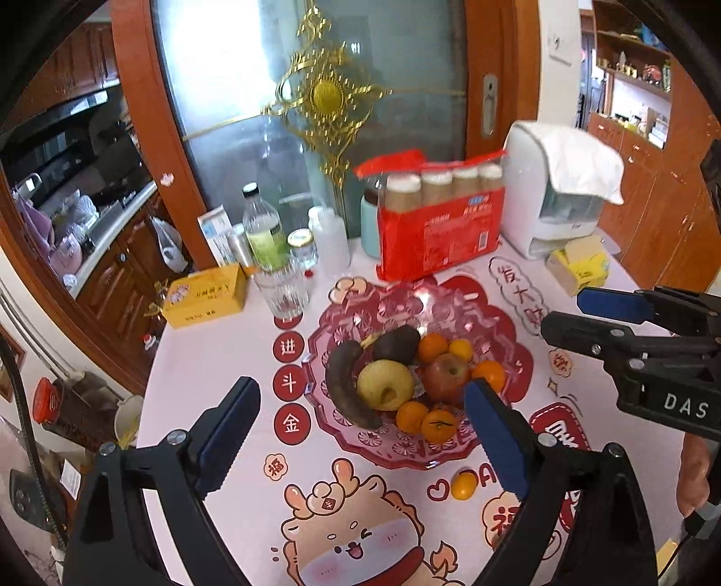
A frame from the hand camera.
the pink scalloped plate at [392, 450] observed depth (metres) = 0.275
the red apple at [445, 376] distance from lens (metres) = 0.320
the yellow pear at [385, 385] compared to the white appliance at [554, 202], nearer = yellow pear
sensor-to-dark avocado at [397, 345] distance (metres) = 0.370
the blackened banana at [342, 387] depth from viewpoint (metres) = 0.323
